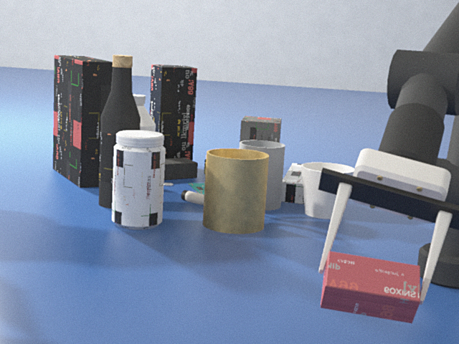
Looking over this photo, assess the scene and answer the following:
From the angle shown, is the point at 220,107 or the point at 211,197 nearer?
the point at 211,197

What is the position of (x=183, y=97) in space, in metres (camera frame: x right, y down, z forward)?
(-0.086, -0.142, 1.402)

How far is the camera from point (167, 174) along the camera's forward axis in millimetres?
1354

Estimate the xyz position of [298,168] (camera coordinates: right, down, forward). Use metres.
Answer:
(0.128, -0.007, 1.366)

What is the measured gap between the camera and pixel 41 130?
1840 mm

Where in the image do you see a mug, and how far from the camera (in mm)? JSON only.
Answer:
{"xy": [235, 190], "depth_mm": 1021}

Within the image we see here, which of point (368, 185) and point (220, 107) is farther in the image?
point (220, 107)

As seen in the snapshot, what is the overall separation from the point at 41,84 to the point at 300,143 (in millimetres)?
1517

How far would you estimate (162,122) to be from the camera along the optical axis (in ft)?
4.58

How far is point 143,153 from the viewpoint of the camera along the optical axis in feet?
3.27

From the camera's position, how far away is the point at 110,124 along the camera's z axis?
3.622 feet

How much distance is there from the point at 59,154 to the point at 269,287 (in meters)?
0.65

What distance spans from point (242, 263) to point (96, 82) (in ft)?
1.57

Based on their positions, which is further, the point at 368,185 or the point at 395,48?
the point at 395,48

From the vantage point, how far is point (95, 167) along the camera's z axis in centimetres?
125.6

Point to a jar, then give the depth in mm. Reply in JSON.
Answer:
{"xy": [138, 179], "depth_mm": 1003}

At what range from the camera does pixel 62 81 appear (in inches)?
51.75

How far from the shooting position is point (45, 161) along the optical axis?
1.46m

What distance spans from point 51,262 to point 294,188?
490mm
